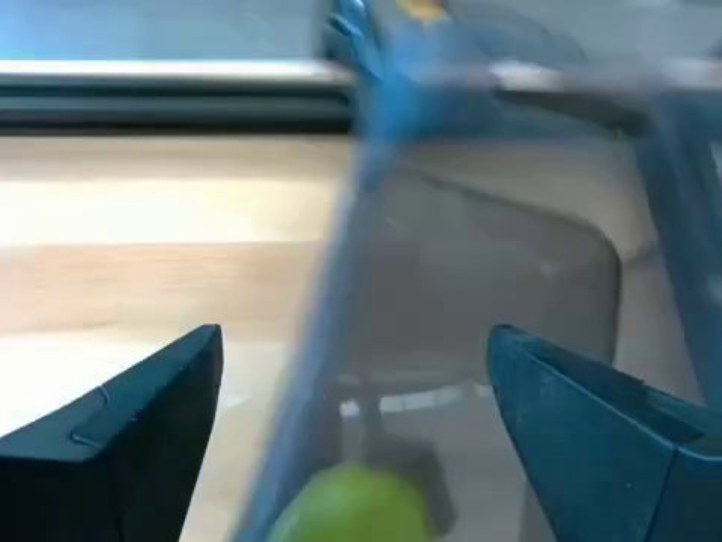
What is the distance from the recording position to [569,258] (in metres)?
0.233

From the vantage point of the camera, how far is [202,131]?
23.0cm

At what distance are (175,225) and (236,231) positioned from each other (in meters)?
0.028

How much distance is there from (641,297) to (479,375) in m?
0.087

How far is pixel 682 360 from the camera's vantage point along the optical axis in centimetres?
22.3

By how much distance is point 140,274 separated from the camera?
20.5 cm

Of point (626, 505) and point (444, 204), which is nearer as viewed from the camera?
point (626, 505)

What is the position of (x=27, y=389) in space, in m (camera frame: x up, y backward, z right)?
(-0.047, -0.183, -0.131)

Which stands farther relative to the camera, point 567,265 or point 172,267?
point 567,265

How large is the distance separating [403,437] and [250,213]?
0.384 ft

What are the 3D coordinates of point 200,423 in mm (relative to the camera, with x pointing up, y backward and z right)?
(-28, -88, -29)

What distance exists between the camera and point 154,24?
0.246 metres

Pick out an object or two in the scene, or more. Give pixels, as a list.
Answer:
- lime [348,505]

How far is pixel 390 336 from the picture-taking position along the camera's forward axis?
0.209 metres

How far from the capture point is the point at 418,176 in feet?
0.786

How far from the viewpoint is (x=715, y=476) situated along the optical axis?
5.9 centimetres

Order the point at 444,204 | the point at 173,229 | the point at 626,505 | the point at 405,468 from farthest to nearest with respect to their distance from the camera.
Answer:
the point at 444,204
the point at 173,229
the point at 405,468
the point at 626,505

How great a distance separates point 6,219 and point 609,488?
0.784 feet
